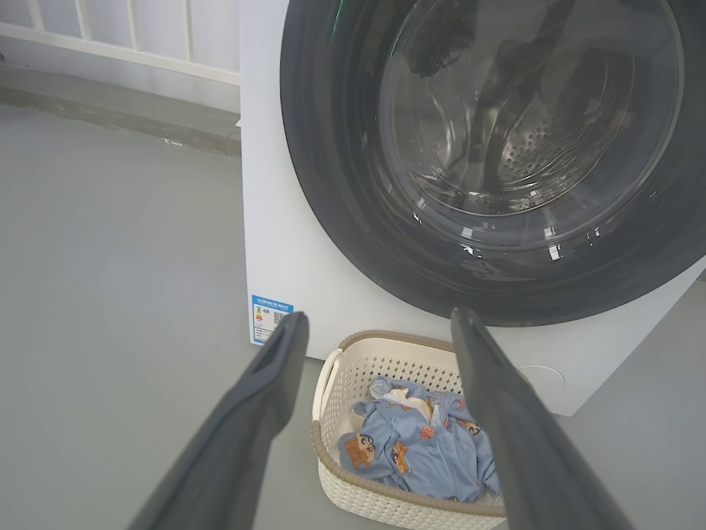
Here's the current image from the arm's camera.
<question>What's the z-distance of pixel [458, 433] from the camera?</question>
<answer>19.7 in.</answer>
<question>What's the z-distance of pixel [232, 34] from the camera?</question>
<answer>43.4 in.</answer>
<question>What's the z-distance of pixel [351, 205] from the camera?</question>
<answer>16.3 in.</answer>
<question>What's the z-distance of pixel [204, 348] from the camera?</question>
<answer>25.0 in.</answer>
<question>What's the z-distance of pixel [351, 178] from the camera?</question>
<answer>15.8 in.</answer>
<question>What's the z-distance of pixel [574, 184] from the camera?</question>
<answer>16.1 in.</answer>
